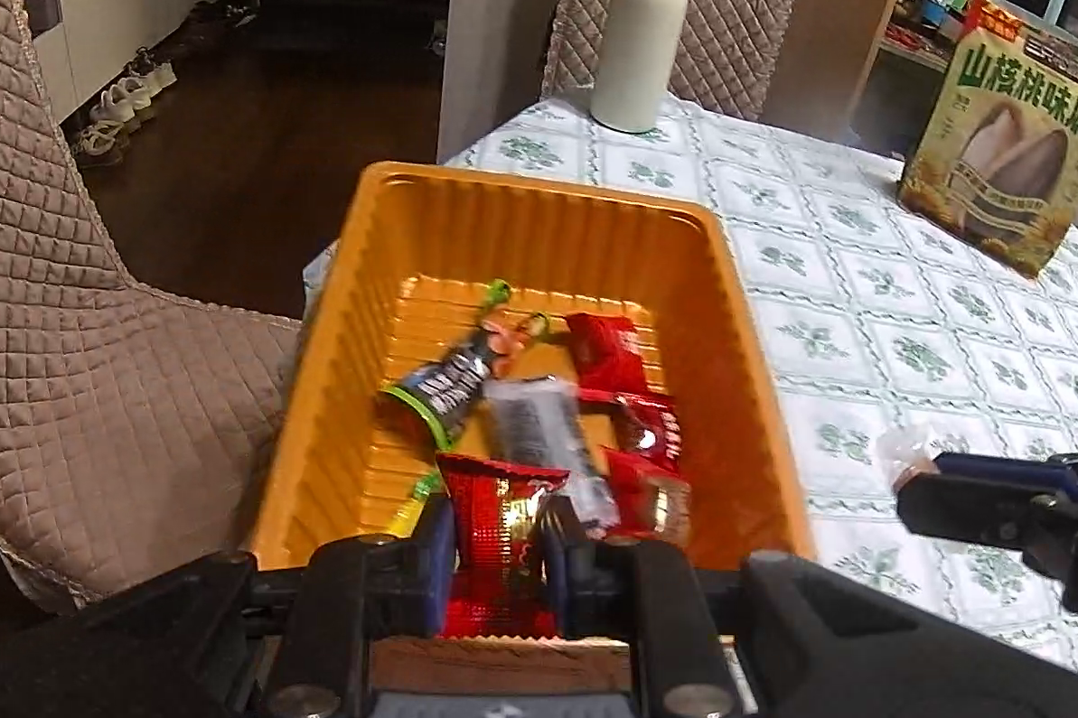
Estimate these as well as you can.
If this image loads line by line from the top down, which of the red candy at pixel (602, 342) or the shiny red foil snack packet at pixel (652, 498) appears on screen first?
[A] the shiny red foil snack packet
[B] the red candy

[B]

Would a line sliding down from the top of the photo reach the shiny red foil snack packet at pixel (652, 498) before the red candy at pixel (602, 342)?
[A] yes
[B] no

[B]

